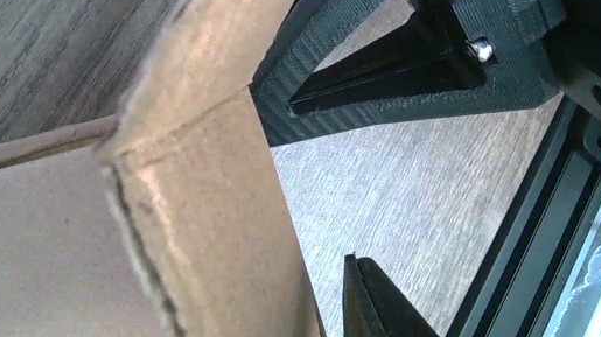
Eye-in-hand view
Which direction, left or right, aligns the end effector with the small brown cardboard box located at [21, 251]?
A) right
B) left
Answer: B) left
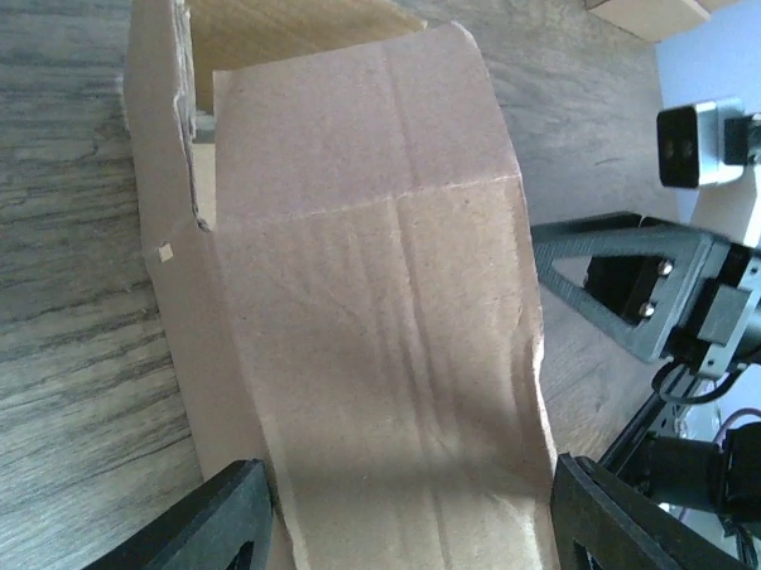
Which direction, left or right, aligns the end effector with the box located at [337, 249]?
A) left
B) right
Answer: A) left
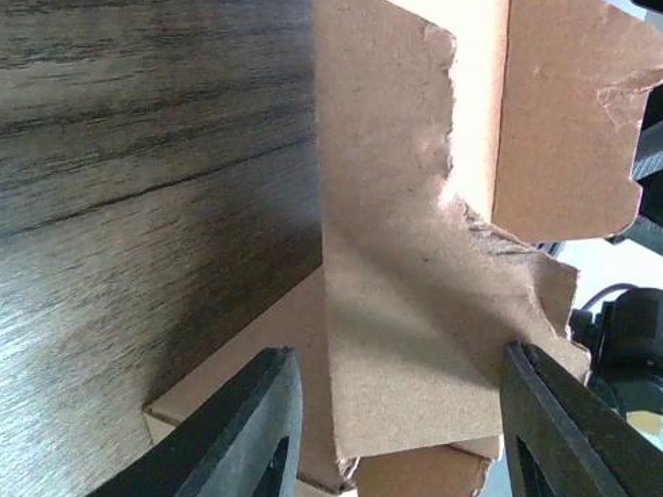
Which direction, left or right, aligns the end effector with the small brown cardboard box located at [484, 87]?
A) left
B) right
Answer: B) right
